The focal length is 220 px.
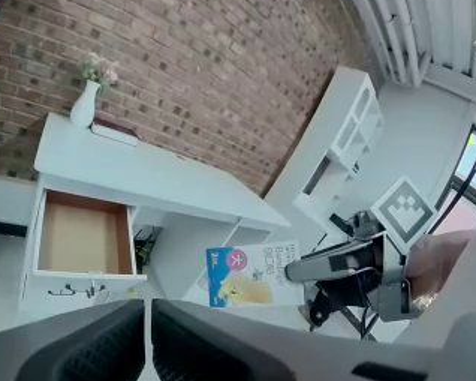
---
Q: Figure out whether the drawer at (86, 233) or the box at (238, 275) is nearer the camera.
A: The box.
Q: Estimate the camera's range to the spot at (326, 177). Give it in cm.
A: 296.9 cm.
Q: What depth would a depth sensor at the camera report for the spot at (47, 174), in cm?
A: 45.9 cm.
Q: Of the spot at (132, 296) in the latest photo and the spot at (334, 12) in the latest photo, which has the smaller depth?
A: The spot at (132, 296) in the latest photo.
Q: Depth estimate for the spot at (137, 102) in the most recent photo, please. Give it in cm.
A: 110.3 cm.
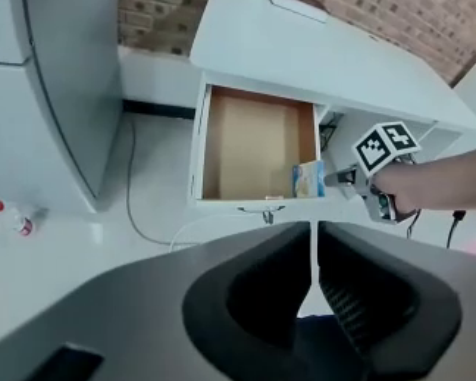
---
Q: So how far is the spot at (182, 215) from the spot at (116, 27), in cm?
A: 85.8 cm.
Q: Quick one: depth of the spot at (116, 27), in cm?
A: 80.1 cm.
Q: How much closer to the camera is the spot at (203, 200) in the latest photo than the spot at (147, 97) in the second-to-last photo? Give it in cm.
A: 65.6 cm.
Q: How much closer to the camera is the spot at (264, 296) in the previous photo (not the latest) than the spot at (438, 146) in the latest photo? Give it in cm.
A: 56.2 cm.
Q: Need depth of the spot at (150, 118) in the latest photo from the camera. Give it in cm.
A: 125.9 cm.
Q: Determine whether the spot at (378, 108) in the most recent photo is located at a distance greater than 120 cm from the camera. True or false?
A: False.
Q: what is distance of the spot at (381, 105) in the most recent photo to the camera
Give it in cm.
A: 49.1 cm.
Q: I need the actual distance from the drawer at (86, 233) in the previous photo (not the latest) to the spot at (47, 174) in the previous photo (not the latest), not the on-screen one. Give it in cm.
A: 27.7 cm.
